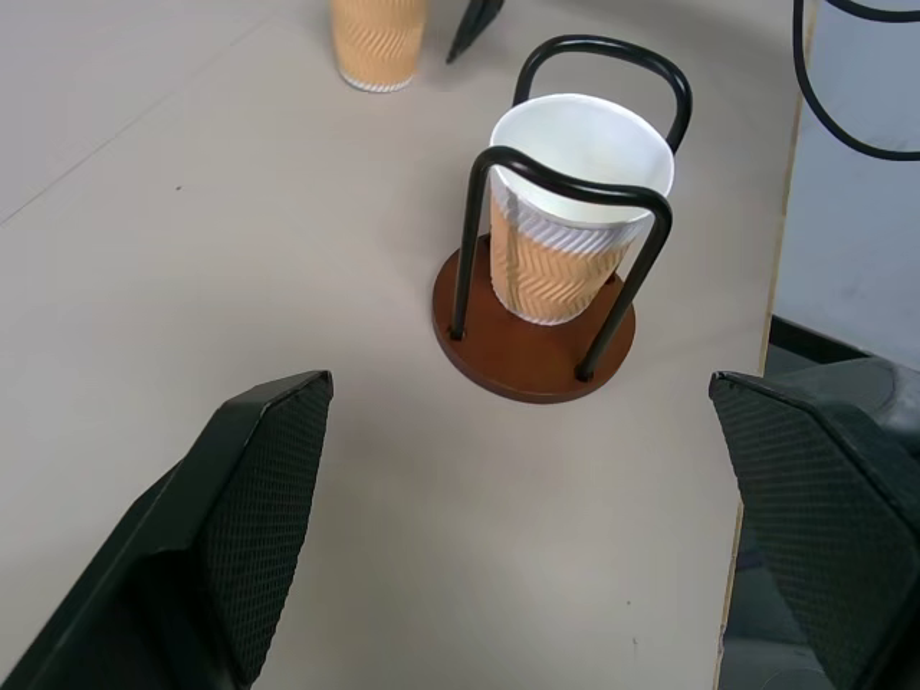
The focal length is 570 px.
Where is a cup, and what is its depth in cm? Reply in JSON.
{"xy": [375, 32], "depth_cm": 34.5}
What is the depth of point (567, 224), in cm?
21.2
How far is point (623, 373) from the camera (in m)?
0.28
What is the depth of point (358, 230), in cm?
31.7
